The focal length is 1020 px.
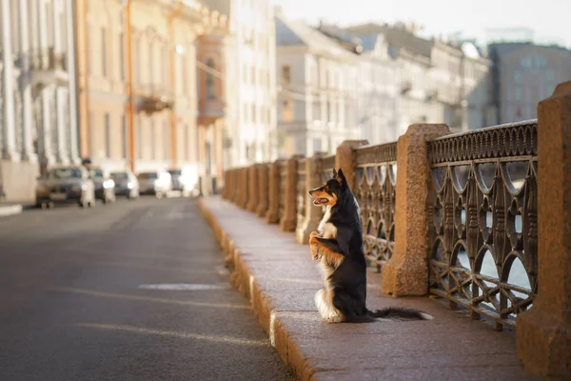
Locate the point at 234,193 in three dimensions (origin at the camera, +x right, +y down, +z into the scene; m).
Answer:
(-1.74, 0.11, 34.94)

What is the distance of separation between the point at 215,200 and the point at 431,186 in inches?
1215

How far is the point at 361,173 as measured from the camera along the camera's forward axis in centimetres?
1126

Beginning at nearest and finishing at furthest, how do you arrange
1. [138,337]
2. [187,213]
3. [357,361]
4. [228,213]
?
[357,361] < [138,337] < [228,213] < [187,213]

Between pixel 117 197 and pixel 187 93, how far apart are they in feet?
69.9

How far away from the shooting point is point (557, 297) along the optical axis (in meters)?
4.71

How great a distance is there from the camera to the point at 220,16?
7875cm

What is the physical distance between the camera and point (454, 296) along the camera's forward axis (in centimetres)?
714

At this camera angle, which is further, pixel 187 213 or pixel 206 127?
pixel 206 127

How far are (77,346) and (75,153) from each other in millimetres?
44873

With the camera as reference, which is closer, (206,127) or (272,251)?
(272,251)

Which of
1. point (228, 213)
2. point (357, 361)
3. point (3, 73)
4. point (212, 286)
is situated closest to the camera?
point (357, 361)

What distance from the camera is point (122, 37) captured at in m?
59.3

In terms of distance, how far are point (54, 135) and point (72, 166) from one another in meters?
12.3

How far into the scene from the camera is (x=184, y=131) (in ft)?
227

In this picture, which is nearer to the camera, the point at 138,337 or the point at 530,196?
the point at 530,196

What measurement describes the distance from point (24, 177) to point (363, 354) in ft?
130

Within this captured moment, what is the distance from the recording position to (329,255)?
6.44m

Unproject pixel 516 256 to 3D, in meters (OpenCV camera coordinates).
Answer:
(1.29, 0.37, 5.71)

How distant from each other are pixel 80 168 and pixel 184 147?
107 ft

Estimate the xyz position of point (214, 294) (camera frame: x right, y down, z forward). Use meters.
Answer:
(-0.71, 1.05, 10.27)

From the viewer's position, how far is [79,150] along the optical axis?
170 ft

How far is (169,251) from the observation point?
15789 mm
